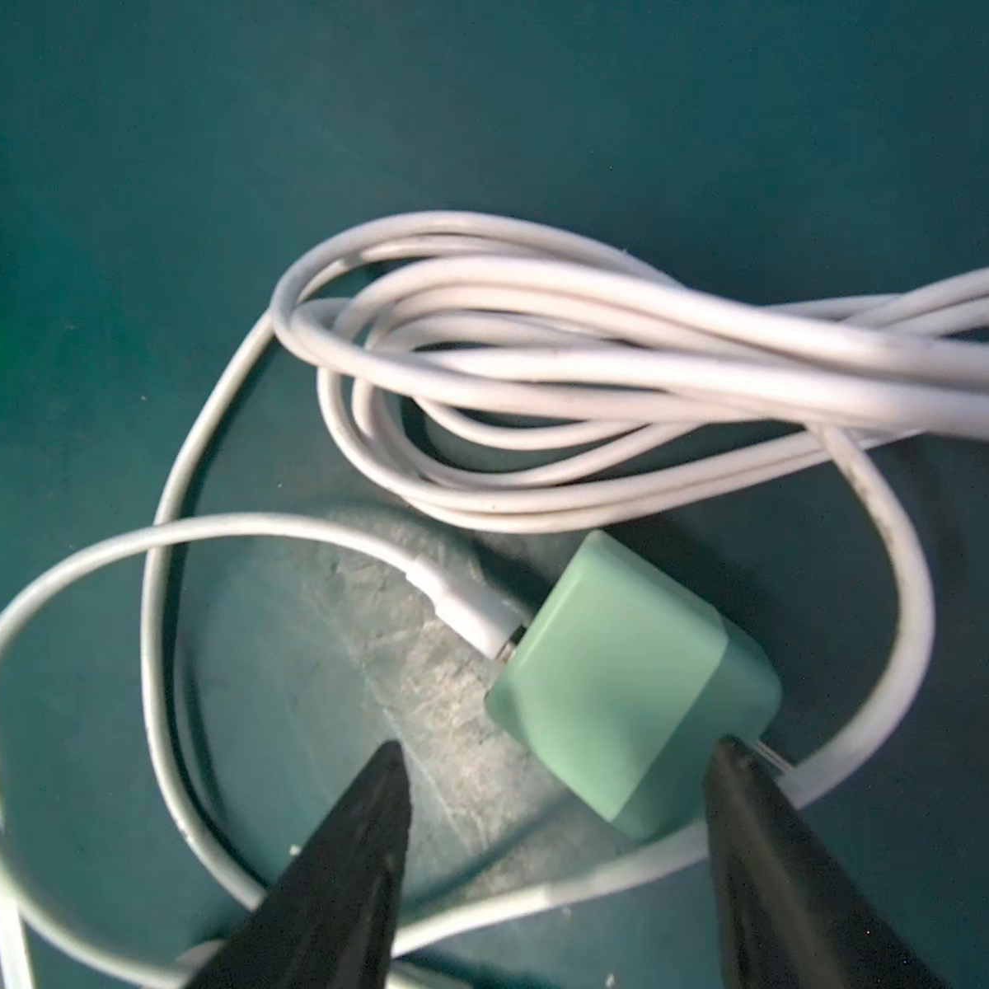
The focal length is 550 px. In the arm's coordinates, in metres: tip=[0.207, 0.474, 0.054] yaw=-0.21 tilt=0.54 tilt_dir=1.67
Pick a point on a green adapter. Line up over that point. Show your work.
Green adapter: pixel (621, 683)
Spot straight below the gripper: (585, 753)
Error right in the image ≈ 0.007 m
Error up in the image ≈ 0.014 m
Image right, in the arm's axes = (cos(yaw), sin(yaw)) = (cos(-0.21), sin(-0.21)) = (0.978, -0.208)
Image up, in the arm's axes = (-sin(yaw), cos(yaw)) = (0.208, 0.978)
Move = error right * image right + error up * image up = 0.007 * (0.978, -0.208) + 0.014 * (0.208, 0.978) = (0.010, 0.012) m
Target = tip + move = (0.207, 0.474) + (0.010, 0.012) = (0.217, 0.486) m
Length of the move = sqrt(0.010^2 + 0.012^2) = 0.016 m
Already lined up (within 0.02 m)? 0.016 < 0.02, so yes
